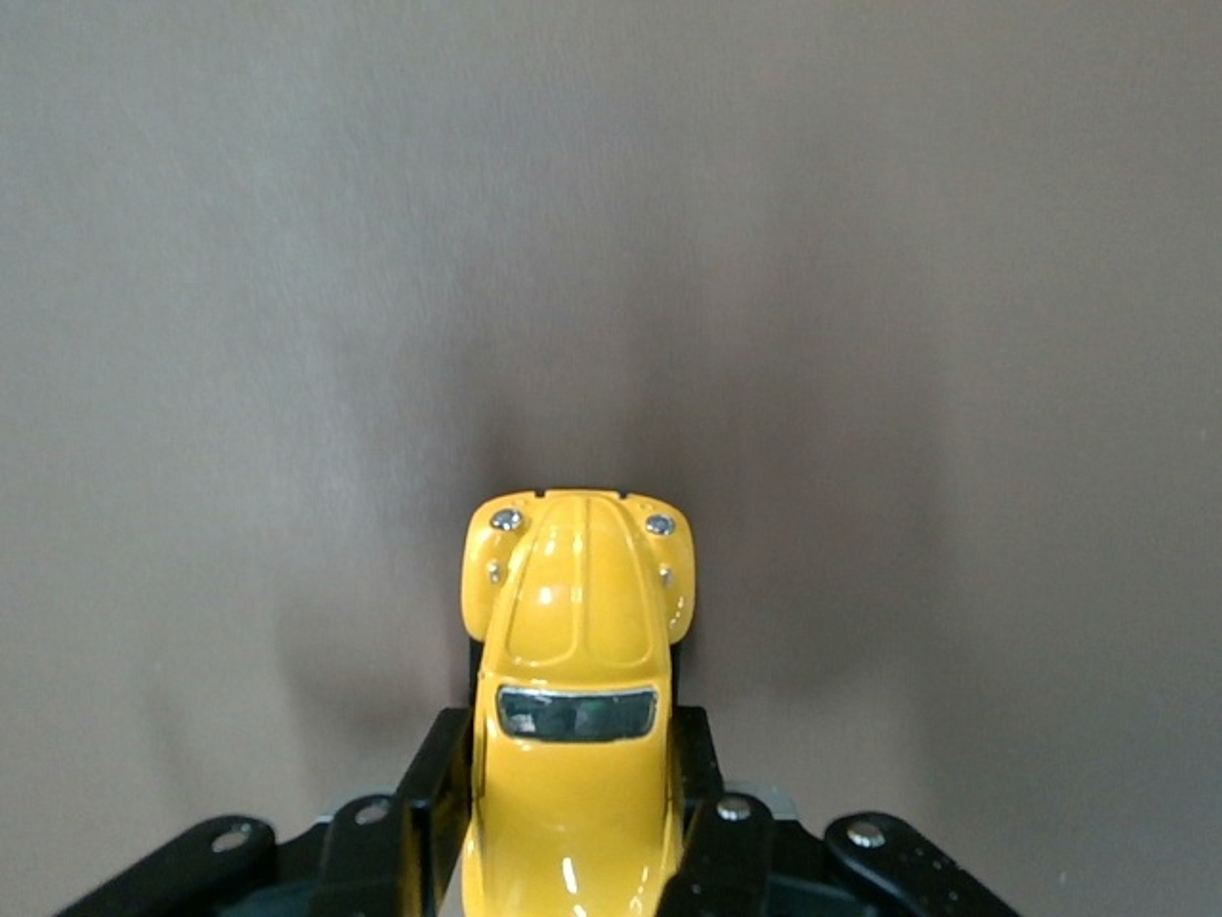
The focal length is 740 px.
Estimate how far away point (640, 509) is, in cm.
14.9
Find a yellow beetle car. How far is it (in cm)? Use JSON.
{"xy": [577, 705], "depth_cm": 13.4}
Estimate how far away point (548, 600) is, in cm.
13.5
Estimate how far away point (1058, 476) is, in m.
0.17
